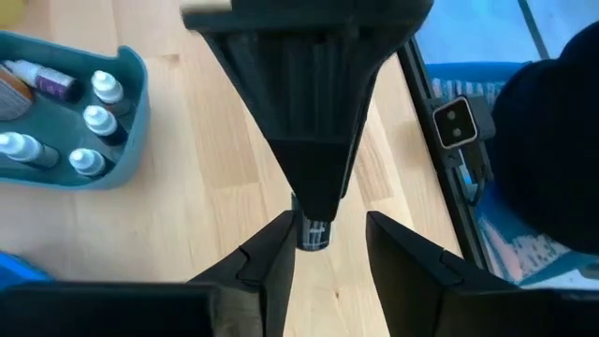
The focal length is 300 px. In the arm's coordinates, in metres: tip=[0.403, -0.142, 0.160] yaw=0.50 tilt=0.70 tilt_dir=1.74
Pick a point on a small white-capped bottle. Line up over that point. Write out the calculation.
Small white-capped bottle: at (92, 165)
Going straight down, the gripper lands at: (264, 249)
Offset right in the image ≈ -0.124 m
Offset up in the image ≈ 0.050 m
Image right, in the arm's axes = (cos(yaw), sin(yaw)) = (cos(0.50), sin(0.50)) = (0.878, 0.479)
Image up, in the arm's axes = (-sin(yaw), cos(yaw)) = (-0.479, 0.878)
Move = offset right × image right + offset up × image up = -0.124 × (0.878, 0.479) + 0.050 × (-0.479, 0.878) = (-0.133, -0.015) m
New position = tip + move = (0.403, -0.142) + (-0.133, -0.015) = (0.270, -0.157) m
Length of the move = √((-0.133)² + (-0.015)²) = 0.134 m
Lined up before moving (within 0.02 m)? 0.134 ≥ 0.02, so no
